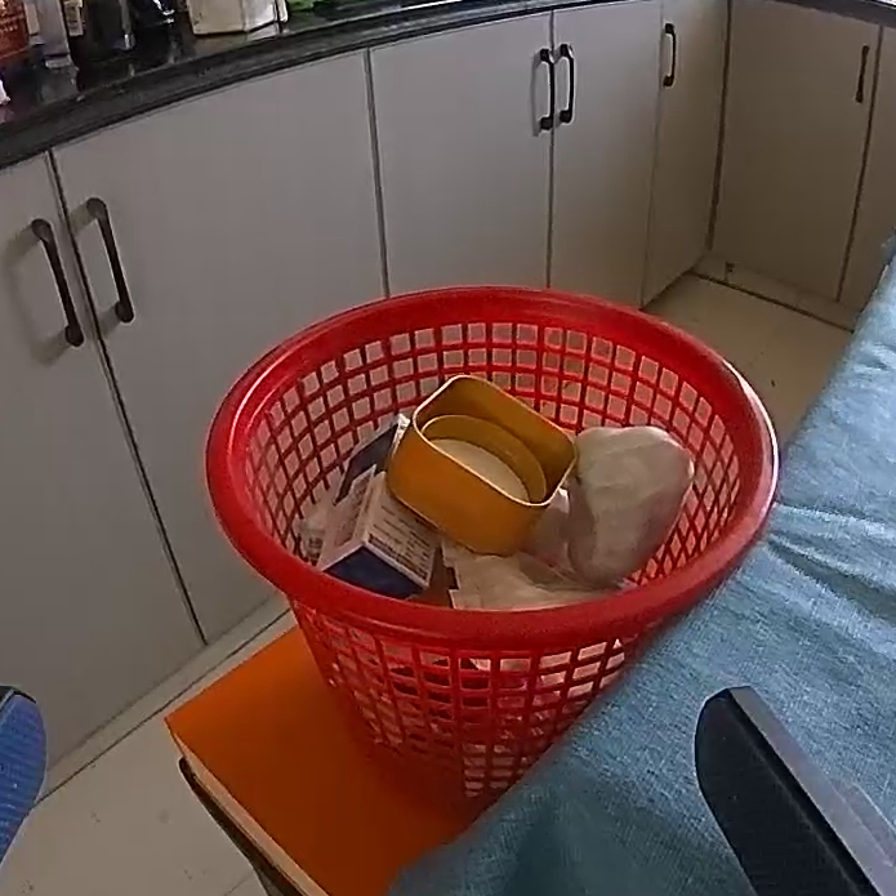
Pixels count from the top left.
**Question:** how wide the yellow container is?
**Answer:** about 0.066 metres

